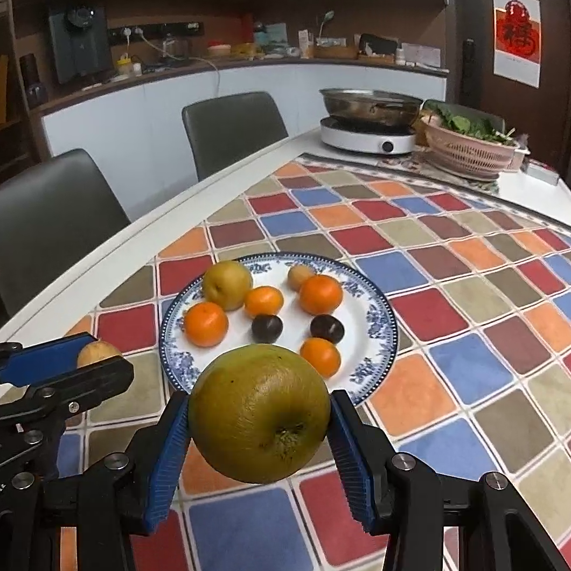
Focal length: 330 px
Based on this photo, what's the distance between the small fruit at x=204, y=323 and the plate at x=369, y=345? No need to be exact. 144 millimetres
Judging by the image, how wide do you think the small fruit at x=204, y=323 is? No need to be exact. 39 millimetres
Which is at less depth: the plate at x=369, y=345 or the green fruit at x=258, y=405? The green fruit
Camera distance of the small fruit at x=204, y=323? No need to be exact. 283 millimetres
